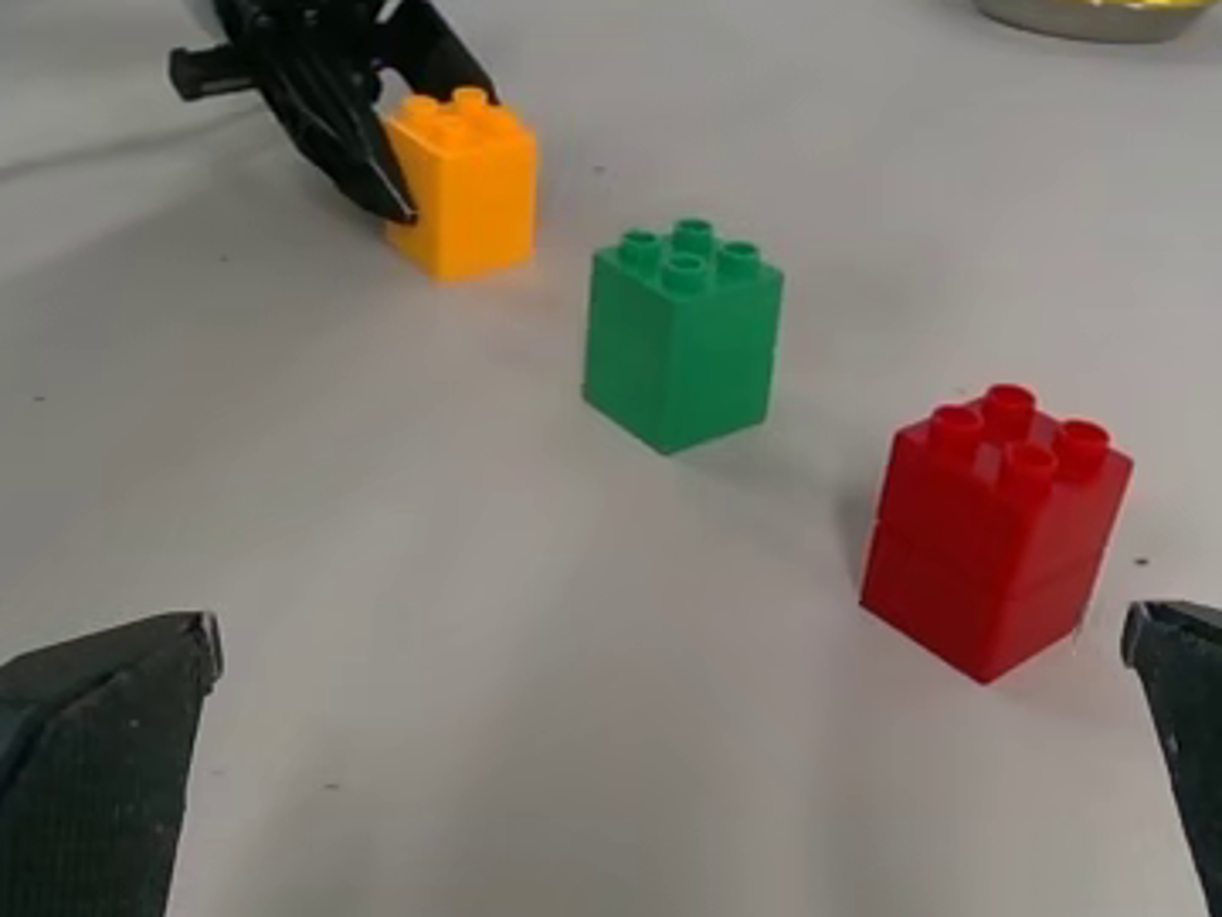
Input: how wide the green cube is?
A) 6.3 centimeters B) 4.4 centimeters C) 3.1 centimeters
Output: B
Input: Say the depth of the green cube.
A) 61.5 centimeters B) 29.0 centimeters C) 275.3 centimeters D) 130.1 centimeters
Output: B
